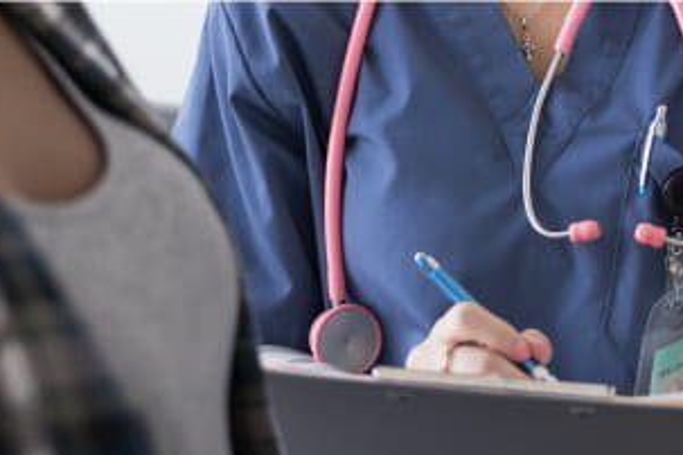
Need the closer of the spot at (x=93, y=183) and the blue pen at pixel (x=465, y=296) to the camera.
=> The spot at (x=93, y=183)
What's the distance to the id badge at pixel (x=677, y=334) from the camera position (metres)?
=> 1.69 meters
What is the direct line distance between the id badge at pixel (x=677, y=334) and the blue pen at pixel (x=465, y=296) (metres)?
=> 0.16 meters
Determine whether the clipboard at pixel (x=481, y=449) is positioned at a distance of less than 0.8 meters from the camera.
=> No
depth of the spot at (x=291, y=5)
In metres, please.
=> 1.70 meters
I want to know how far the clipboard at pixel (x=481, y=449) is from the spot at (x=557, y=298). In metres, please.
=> 0.21 meters
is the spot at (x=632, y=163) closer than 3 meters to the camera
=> Yes
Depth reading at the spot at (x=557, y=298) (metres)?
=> 1.70 meters
